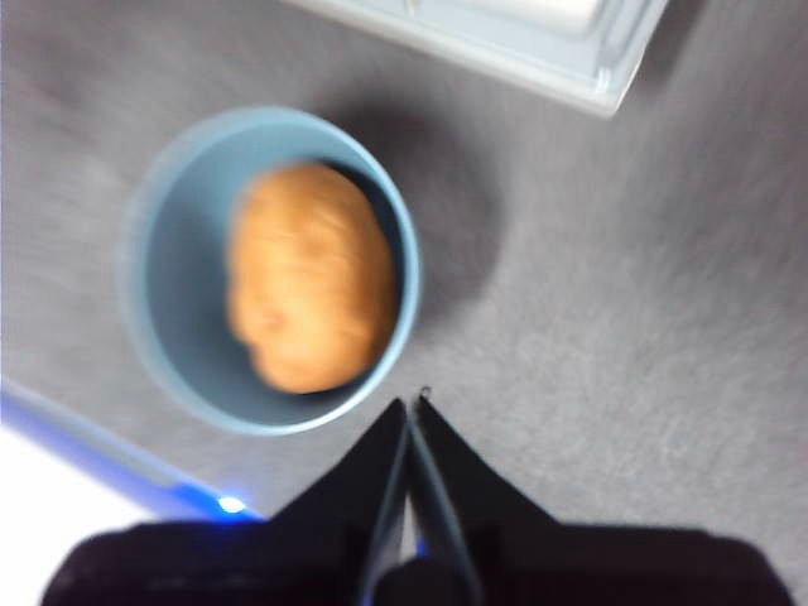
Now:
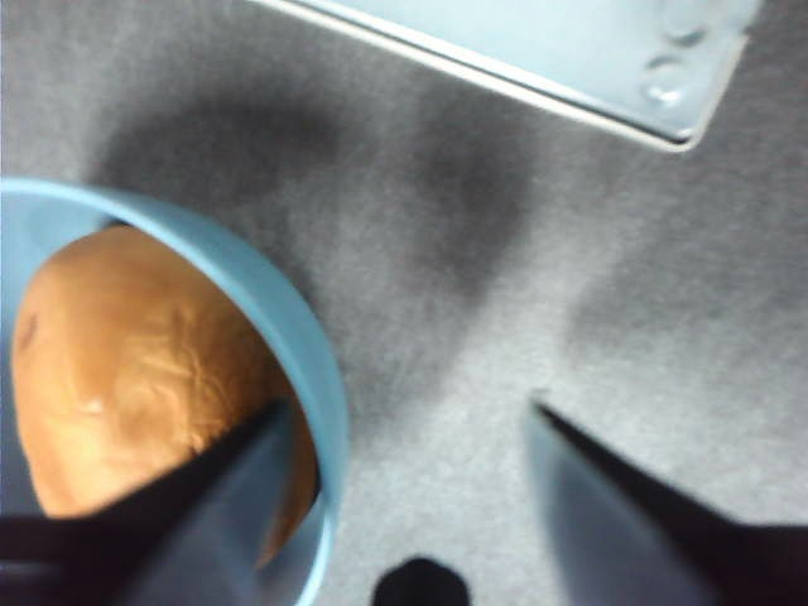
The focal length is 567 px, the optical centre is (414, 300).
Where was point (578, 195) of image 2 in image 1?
[571, 170]
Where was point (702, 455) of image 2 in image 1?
[647, 342]
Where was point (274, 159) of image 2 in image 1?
[393, 146]
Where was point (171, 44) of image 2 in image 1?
[344, 81]
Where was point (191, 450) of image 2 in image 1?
[340, 265]
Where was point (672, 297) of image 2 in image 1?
[627, 234]
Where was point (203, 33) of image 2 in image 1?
[364, 76]
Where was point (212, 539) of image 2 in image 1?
on the gripper
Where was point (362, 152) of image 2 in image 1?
[446, 143]
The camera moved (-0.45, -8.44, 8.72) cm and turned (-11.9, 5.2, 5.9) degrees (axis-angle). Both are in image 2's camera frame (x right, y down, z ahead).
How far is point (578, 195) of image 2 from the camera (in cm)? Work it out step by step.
Same point in image 1: (571, 170)
Lens distortion: small
With the camera's turn undone = (571, 170) rotated by (11.9, -5.2, -5.9) degrees = (505, 28)
Disparity in y = 28 - 195 = -167 px
Pixels from centre = 28 - 300 = -272 px
Depth = (focal length · move down - pixels from centre · move ahead) / disparity = (567 · (-8.44) - (-272) · 8.72) / (-167) = (-4785.48 - (-2371.84)) / (-167) = -2413.64 / (-167) = 14.5 cm
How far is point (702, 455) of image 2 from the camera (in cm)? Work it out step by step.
Same point in image 1: (647, 342)
Lens distortion: small
With the camera's turn undone = (647, 342) rotated by (11.9, -5.2, -5.9) degrees = (588, 203)
Disparity in y = 203 - 455 = -252 px
Pixels from centre = 203 - 300 = -97 px
Depth = (focal length · move down - pixels from centre · move ahead) / disparity = (567 · (-8.44) - (-97) · 8.72) / (-252) = (-4785.48 - (-845.84)) / (-252) = -3939.64 / (-252) = 15.6 cm
